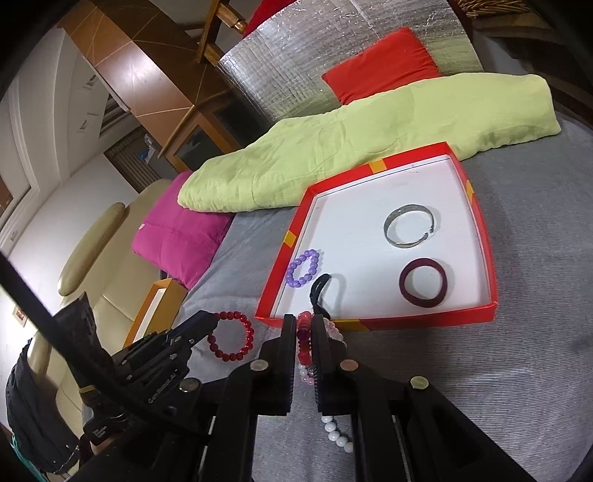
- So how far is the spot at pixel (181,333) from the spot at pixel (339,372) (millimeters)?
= 167
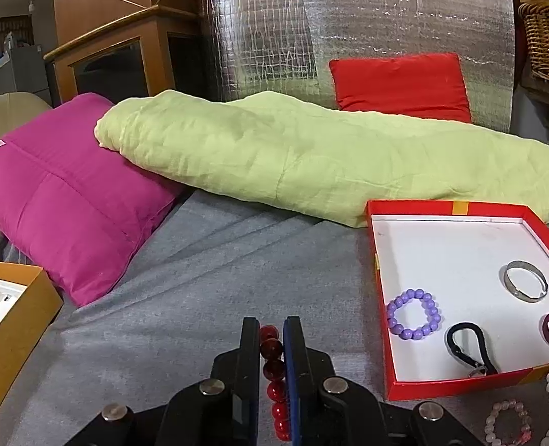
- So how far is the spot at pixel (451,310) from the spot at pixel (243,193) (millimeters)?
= 286
